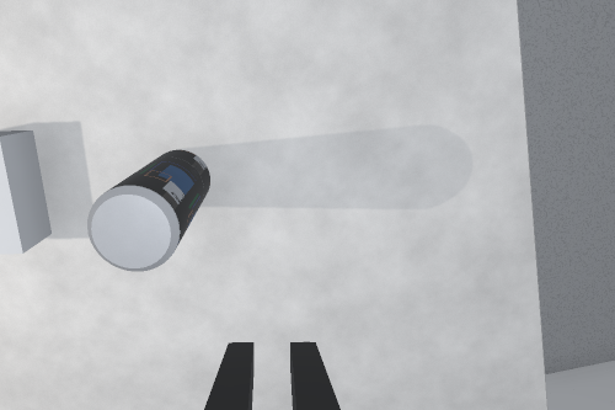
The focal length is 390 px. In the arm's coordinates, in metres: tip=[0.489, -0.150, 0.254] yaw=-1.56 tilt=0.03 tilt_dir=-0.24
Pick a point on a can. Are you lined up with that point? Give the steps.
Can: at (149, 212)
Spot straight below the gripper: (269, 173)
Error right in the image ≈ -0.068 m
Error up in the image ≈ 0.008 m (as if seen from straight overhead; perspective puts the point's pixel below the landing spot)
Image right, in the arm's axes = (cos(yaw), sin(yaw)) = (cos(-1.56), sin(-1.56)) = (0.011, -1.000)
Image up, in the arm's axes = (-sin(yaw), cos(yaw)) = (1.000, 0.011)
Move = error right × image right + error up × image up = -0.068 × (0.011, -1.000) + 0.008 × (1.000, 0.011) = (0.007, 0.068) m
New position = tip + move = (0.489, -0.150) + (0.007, 0.068) = (0.496, -0.082) m
Length of the move = √(0.007² + 0.068²) = 0.068 m
Lined up (within 0.02 m)? 0.068 ≥ 0.02, so no
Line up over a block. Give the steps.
Block: at (3, 190)
Spot straight below the gripper: (269, 173)
Error right in the image ≈ -0.209 m
Error up in the image ≈ -0.003 m
Image right, in the arm's axes = (cos(yaw), sin(yaw)) = (cos(-1.56), sin(-1.56)) = (0.011, -1.000)
Image up, in the arm's axes = (-sin(yaw), cos(yaw)) = (1.000, 0.011)
Move = error right × image right + error up × image up = -0.209 × (0.011, -1.000) + (-0.003) × (1.000, 0.011) = (-0.005, 0.209) m
New position = tip + move = (0.489, -0.150) + (-0.005, 0.209) = (0.484, 0.059) m
Length of the move = √((-0.005)² + 0.209²) = 0.209 m
Lined up already (within 0.02 m)? 0.209 ≥ 0.02, so no
